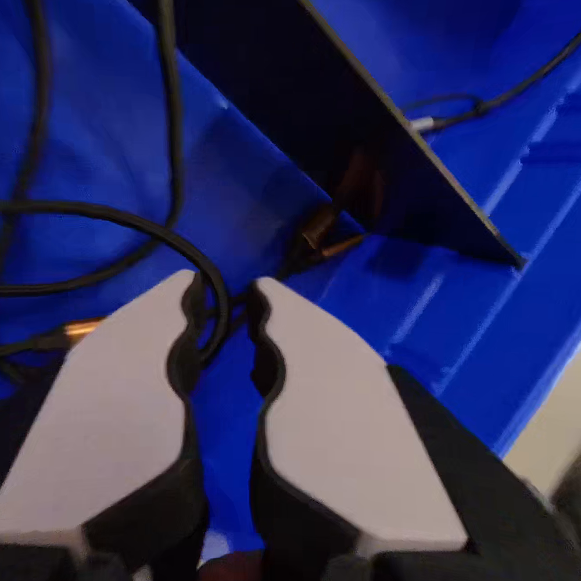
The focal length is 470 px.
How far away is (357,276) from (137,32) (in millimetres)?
129

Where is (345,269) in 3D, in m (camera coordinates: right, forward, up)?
(0.022, 0.221, 0.008)

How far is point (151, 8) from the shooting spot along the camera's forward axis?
0.15 metres

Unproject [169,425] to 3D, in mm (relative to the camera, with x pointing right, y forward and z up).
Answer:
(-21, 75, -23)

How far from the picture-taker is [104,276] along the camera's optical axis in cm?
16.8

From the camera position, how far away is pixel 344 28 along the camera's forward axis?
0.20 meters

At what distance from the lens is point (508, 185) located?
0.19m

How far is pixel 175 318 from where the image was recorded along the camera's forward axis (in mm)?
103

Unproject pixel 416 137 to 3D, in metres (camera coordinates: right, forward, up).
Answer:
(0.032, 0.137, 0.041)

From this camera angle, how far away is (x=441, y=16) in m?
0.23

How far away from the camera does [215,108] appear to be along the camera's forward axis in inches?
7.25

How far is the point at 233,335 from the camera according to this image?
0.21 metres

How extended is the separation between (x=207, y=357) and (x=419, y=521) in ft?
0.36

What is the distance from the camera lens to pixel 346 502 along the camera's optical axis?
6.8 centimetres
